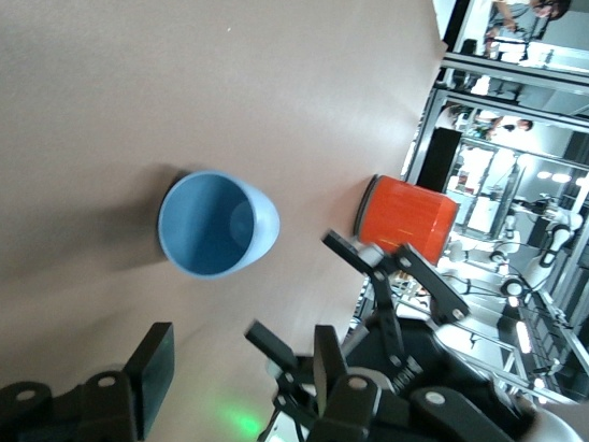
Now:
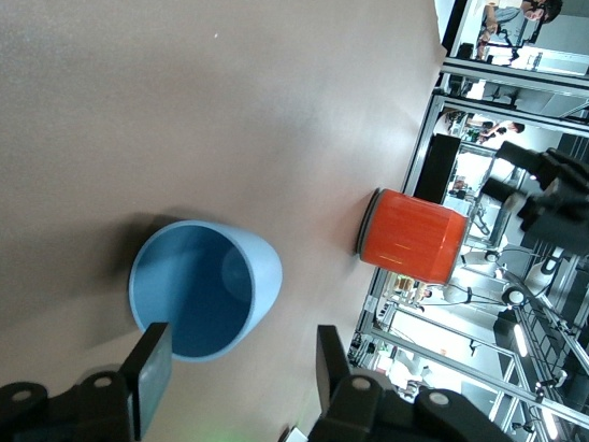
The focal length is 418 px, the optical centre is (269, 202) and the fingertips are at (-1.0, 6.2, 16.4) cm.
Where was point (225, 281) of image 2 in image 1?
[231, 230]
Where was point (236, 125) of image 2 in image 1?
[243, 104]
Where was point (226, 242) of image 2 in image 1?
[237, 193]
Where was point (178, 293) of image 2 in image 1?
[194, 234]
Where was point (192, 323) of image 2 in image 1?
[207, 248]
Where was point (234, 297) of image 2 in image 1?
[238, 243]
